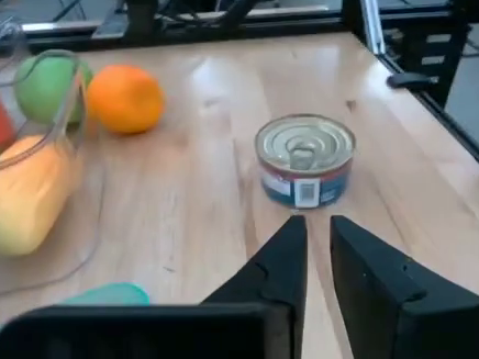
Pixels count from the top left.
After a left-right flip of the image, is the can at (304, 143) to the right or left of the orange at (125, 101)? Format: JSON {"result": "left"}
From the camera's view, which side of the can at (304, 143) should you push, right or left, to slide it away from the orange at (125, 101)? Format: JSON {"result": "left"}
